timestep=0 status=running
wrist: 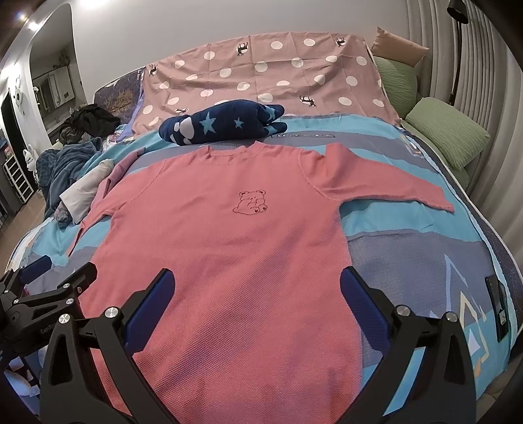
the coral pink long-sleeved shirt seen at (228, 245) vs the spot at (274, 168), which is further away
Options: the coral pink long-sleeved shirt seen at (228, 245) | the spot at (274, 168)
the spot at (274, 168)

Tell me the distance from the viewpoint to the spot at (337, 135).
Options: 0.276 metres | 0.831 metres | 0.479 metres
0.479 metres

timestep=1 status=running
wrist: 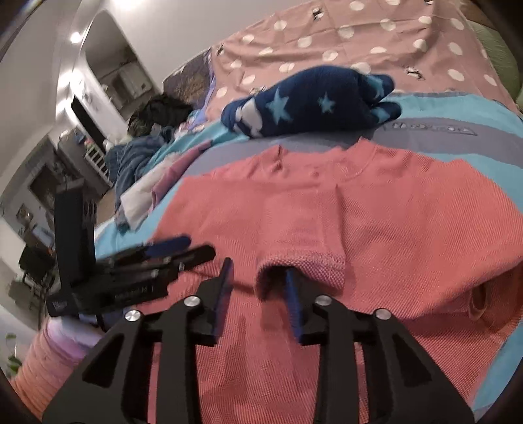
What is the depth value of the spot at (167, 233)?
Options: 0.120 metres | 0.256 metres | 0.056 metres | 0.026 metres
0.256 metres

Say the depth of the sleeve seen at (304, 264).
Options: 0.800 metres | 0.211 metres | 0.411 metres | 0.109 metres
0.109 metres

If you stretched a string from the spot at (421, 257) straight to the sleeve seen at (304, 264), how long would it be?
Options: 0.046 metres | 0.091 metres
0.091 metres

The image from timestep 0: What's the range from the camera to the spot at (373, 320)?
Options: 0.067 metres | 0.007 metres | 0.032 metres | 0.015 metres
0.067 metres

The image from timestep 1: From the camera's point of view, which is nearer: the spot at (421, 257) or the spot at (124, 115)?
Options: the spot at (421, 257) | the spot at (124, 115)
the spot at (421, 257)

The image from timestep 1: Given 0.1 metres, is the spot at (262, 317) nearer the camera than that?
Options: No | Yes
No

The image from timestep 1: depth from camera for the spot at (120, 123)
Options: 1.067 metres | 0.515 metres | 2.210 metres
2.210 metres

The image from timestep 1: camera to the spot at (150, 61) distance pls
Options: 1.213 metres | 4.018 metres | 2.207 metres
1.213 metres

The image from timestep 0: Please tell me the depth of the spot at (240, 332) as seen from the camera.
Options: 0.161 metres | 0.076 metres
0.161 metres

